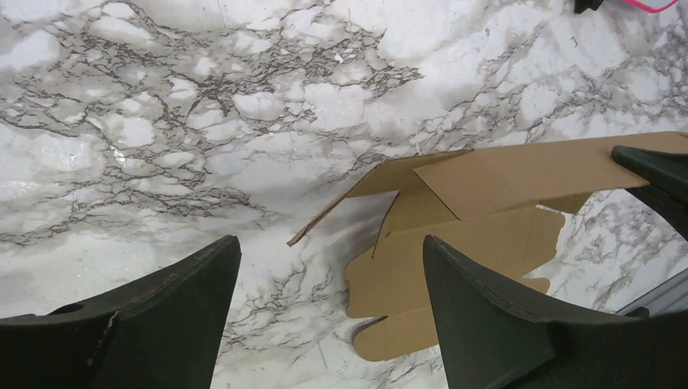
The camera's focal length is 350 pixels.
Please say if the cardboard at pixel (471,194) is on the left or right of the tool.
right
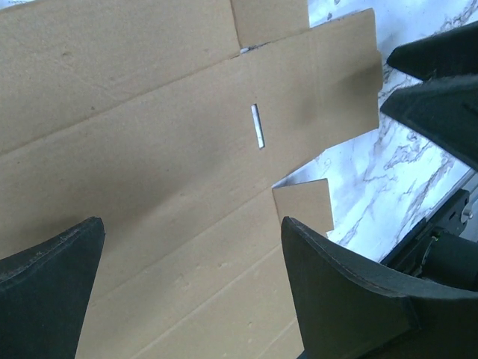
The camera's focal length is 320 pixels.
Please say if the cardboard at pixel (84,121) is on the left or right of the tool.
left
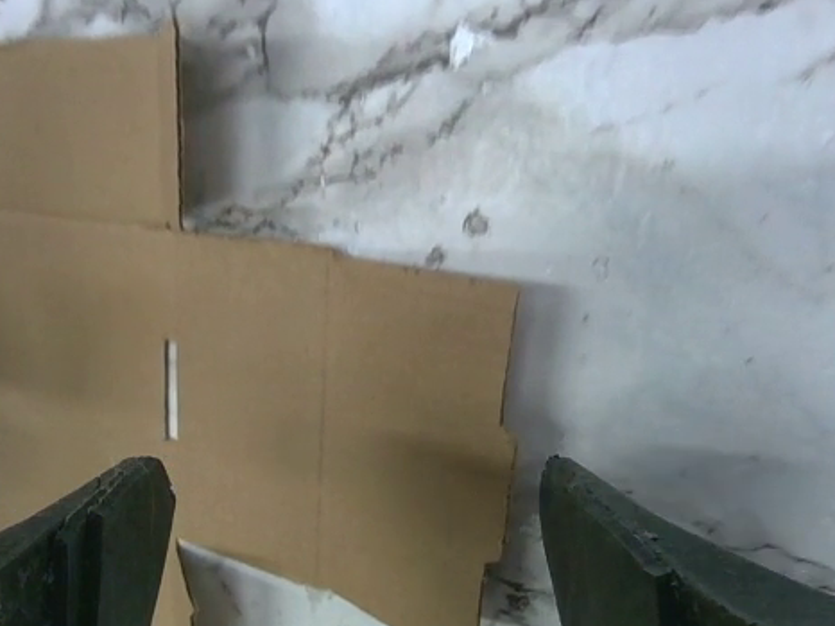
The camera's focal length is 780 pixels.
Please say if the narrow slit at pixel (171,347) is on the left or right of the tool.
left
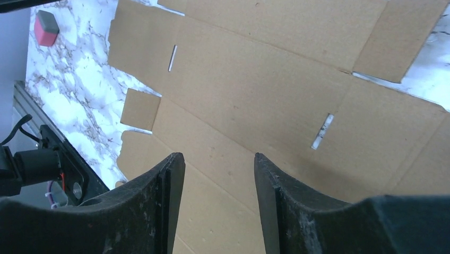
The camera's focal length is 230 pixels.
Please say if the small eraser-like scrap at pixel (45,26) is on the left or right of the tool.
left
